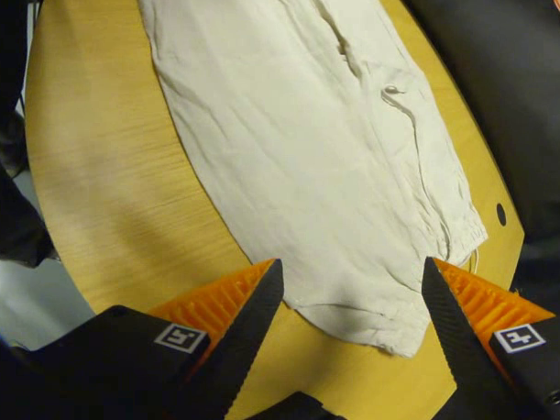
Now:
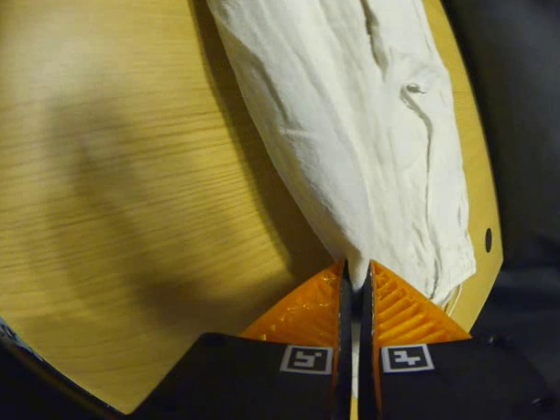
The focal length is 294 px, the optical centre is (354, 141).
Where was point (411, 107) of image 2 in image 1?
[394, 105]
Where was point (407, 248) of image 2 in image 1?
[412, 215]
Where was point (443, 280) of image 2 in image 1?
[455, 244]
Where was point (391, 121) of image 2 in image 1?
[374, 117]
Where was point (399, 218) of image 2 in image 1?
[402, 188]
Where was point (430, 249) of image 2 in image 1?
[434, 215]
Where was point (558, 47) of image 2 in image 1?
[520, 28]
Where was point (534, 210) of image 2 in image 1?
[539, 180]
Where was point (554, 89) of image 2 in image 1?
[526, 67]
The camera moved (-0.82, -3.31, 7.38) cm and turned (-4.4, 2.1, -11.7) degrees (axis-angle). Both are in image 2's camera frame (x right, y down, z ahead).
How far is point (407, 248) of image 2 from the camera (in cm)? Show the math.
Same point in image 1: (412, 215)
Lens distortion: too large to triangulate
Depth ≈ 24.2 cm
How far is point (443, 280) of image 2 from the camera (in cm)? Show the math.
Same point in image 1: (455, 244)
Lens distortion: too large to triangulate
Depth ≈ 27.3 cm
